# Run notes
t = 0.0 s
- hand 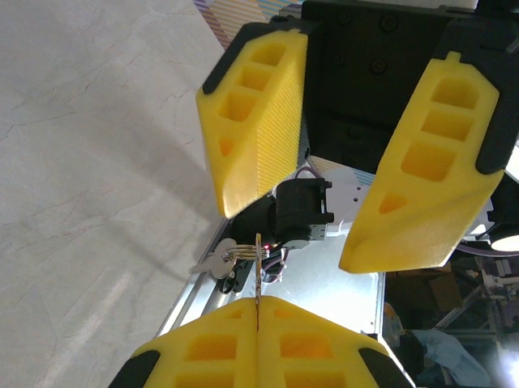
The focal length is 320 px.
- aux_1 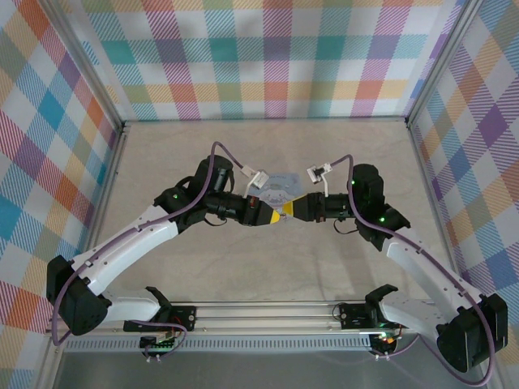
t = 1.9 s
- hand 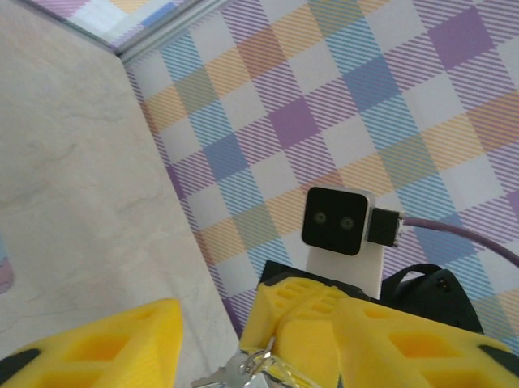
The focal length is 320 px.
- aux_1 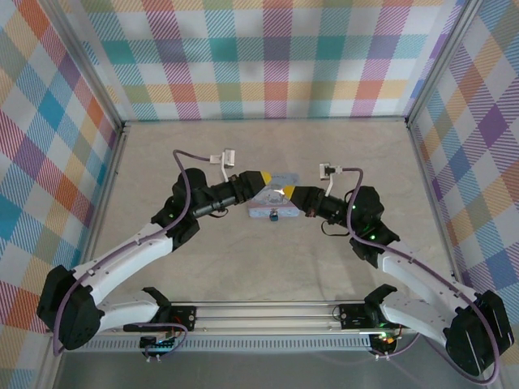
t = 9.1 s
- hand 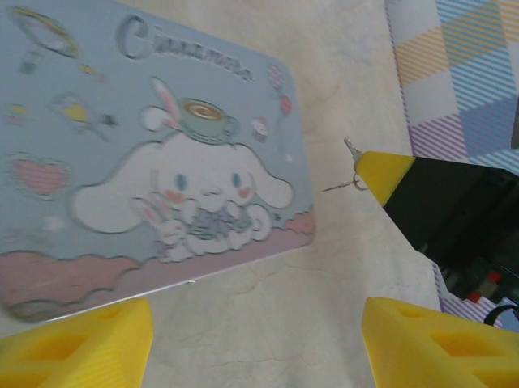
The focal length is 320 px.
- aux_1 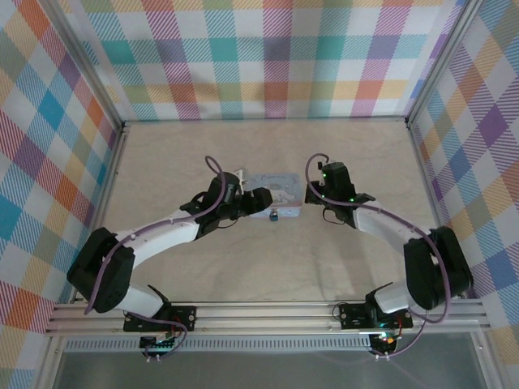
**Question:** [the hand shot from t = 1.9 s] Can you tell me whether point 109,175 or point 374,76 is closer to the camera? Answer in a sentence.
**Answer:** The nearer to the camera, of point 109,175 and point 374,76, is point 109,175.

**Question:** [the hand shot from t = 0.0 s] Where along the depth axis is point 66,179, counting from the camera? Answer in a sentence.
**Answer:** The distance between the lens and point 66,179 is 0.319 meters.

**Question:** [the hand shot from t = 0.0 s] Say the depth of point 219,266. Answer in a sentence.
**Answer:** The z-distance from the camera to point 219,266 is 0.422 meters.

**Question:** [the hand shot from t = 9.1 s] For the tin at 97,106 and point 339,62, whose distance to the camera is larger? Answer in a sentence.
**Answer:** Comparing point 339,62 and the tin at 97,106, the more distant object is point 339,62.

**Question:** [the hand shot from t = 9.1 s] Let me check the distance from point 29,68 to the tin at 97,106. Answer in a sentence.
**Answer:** As the crow flies, point 29,68 to the tin at 97,106 is 0.025 meters.

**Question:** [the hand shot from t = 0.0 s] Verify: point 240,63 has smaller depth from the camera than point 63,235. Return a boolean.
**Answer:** true

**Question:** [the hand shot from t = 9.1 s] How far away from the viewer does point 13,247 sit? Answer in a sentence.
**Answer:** The range from the camera to point 13,247 is 0.102 meters.

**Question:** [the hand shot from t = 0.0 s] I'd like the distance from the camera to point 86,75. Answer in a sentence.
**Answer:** The depth of point 86,75 is 0.364 meters.

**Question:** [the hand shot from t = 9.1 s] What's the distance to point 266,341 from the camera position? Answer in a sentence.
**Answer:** The range from the camera to point 266,341 is 0.270 meters.

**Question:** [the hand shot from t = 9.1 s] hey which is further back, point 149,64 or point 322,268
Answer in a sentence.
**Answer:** Ranking point 149,64 and point 322,268 by depth, the farther comes out as point 322,268.

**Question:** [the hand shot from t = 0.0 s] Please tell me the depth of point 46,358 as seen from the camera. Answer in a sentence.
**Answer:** The camera depth at point 46,358 is 0.268 meters.

